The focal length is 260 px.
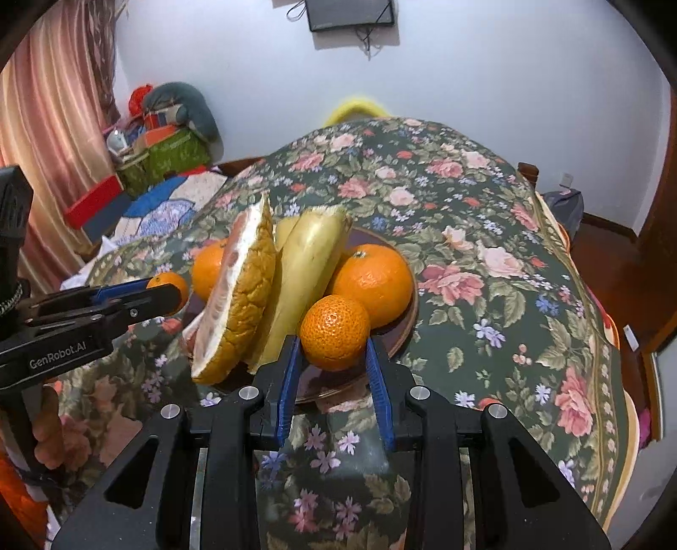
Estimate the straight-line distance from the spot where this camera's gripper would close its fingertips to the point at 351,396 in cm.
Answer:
4.2

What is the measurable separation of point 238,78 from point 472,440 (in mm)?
1662

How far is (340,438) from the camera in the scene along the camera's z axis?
13.1 cm

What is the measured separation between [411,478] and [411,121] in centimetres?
61.2

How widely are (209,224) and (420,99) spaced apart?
4.005 ft

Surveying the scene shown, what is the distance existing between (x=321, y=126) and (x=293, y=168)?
992 millimetres

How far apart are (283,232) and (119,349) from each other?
0.667 feet

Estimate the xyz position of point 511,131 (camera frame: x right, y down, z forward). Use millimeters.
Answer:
(933, -769, 945)

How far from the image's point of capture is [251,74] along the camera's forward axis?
3.464 feet

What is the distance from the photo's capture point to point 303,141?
0.512m

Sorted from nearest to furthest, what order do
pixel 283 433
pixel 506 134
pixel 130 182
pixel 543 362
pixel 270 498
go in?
pixel 283 433 → pixel 270 498 → pixel 543 362 → pixel 506 134 → pixel 130 182

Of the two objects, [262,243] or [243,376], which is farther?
[243,376]

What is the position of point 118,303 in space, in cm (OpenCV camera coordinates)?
(-11.2, 1.2, 10.4)

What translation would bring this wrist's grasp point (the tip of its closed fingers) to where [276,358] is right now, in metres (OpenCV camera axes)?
(-0.032, 0.007, 0.011)

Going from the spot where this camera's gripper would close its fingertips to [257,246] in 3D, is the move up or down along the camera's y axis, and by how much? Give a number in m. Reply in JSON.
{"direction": "up", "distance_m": 0.054}

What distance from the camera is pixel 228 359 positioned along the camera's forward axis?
4.80 inches

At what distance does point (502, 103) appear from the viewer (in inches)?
33.77

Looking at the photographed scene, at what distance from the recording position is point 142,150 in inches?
41.53

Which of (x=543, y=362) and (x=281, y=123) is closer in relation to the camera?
(x=543, y=362)

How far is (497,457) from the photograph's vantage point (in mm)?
44

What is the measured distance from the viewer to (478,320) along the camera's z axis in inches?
7.00

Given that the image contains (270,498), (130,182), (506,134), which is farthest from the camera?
(130,182)

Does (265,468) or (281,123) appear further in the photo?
(281,123)

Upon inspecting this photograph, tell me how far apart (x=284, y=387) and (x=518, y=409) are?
16.0 centimetres

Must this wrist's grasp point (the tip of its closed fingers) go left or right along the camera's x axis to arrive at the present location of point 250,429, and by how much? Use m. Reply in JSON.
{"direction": "left", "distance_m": 0.024}

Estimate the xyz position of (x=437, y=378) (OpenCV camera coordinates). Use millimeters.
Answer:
(68, 62, 150)

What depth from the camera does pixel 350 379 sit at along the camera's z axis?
141 millimetres
